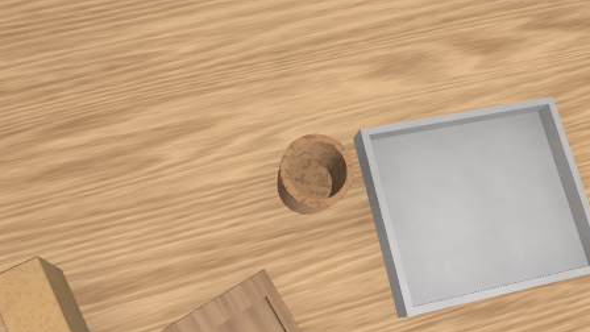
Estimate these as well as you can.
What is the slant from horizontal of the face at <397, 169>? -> 0 degrees.
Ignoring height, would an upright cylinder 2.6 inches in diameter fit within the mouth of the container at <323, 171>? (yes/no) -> No.
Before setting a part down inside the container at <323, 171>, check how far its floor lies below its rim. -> 1.4 inches.
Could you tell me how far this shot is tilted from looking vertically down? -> 17 degrees.
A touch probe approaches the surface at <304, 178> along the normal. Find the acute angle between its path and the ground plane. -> 90 degrees.
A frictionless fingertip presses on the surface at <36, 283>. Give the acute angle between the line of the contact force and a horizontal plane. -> 90 degrees.
